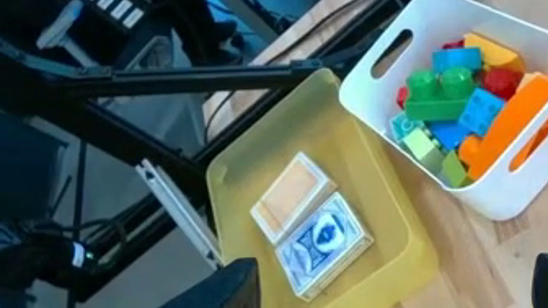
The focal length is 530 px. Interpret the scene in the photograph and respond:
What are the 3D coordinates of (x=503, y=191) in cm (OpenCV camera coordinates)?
(17.0, 2.7, 37.2)

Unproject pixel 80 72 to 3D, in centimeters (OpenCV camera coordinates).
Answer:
(-19.2, -8.1, 58.3)

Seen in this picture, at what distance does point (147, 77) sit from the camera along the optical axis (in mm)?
586

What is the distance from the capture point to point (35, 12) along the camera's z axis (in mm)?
1874

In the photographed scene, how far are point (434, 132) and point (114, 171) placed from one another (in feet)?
9.233

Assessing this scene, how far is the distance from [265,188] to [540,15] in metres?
0.342

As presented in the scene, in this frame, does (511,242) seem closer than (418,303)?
Yes

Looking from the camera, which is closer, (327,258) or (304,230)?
(327,258)

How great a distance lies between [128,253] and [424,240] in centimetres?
49.3

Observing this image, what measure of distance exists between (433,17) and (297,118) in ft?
0.614

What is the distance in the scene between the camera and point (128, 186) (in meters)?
2.887

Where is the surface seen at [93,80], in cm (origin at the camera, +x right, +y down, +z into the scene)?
(-17.9, -7.3, 57.9)

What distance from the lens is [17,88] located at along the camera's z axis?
0.566 m

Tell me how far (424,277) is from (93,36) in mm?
1736

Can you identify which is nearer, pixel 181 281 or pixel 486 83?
pixel 486 83

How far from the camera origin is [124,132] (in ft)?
2.048

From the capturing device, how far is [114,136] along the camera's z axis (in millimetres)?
624

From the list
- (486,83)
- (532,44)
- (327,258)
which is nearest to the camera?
(532,44)

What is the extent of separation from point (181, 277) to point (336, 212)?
69.45 inches

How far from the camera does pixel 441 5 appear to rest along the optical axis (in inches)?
19.33

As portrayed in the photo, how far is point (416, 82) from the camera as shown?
1.514ft

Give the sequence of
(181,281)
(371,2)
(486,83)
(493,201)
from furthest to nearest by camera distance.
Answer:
(181,281), (371,2), (486,83), (493,201)

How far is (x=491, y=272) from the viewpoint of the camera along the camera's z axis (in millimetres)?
395
